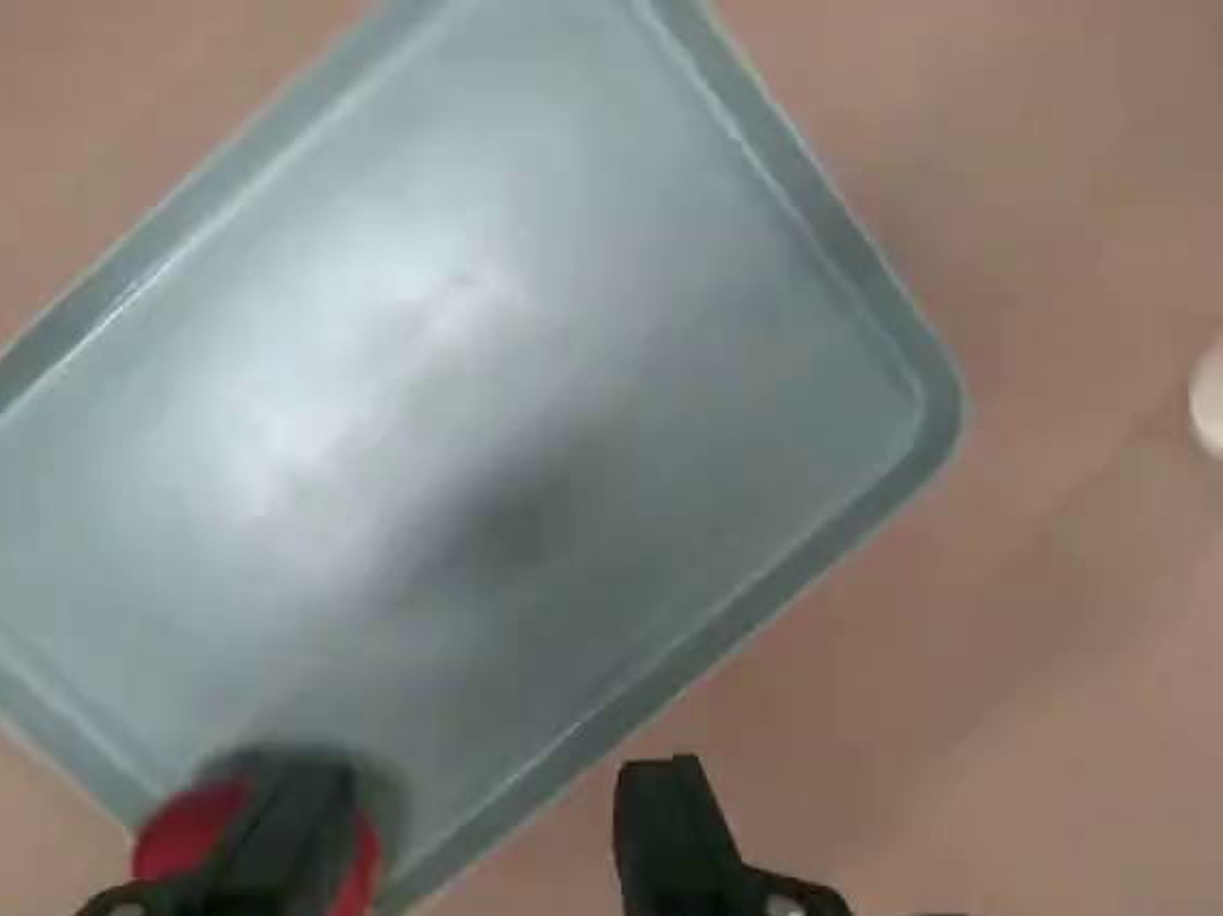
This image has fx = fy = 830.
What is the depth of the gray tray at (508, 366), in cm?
31.0
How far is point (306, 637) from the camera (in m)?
0.316
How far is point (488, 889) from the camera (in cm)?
34.7
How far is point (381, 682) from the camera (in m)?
0.323
